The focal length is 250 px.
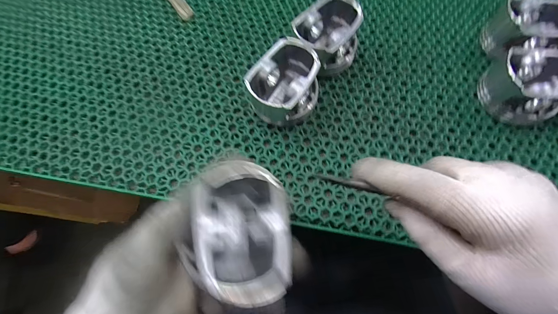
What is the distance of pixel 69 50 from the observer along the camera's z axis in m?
0.311

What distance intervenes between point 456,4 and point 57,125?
51.6cm

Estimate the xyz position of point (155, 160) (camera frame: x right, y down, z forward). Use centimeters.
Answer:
(-12.9, 0.3, 26.5)

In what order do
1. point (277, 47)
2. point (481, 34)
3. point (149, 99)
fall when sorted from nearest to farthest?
point (277, 47), point (149, 99), point (481, 34)

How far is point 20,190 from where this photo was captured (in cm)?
61.7

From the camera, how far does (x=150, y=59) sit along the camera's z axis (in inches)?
12.14

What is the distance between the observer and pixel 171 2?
0.337 m

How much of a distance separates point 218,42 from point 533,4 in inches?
14.40

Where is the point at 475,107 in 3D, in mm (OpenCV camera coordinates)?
(223, -57, 287)

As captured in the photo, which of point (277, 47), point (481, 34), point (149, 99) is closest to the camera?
point (277, 47)

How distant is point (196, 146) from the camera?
27.2cm

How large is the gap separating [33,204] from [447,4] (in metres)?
0.967

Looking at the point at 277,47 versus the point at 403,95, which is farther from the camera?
the point at 403,95

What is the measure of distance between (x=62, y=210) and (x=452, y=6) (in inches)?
38.18

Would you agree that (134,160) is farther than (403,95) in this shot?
No

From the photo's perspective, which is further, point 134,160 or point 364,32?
point 364,32

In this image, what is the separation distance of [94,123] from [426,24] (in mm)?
423

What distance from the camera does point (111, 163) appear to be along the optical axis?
0.264 metres

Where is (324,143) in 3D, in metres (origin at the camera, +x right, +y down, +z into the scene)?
(0.050, -0.015, 0.274)

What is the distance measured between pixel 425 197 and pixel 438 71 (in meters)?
0.237

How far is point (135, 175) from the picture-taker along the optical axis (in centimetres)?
25.9

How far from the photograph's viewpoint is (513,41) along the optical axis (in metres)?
0.289

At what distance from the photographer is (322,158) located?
0.267 m
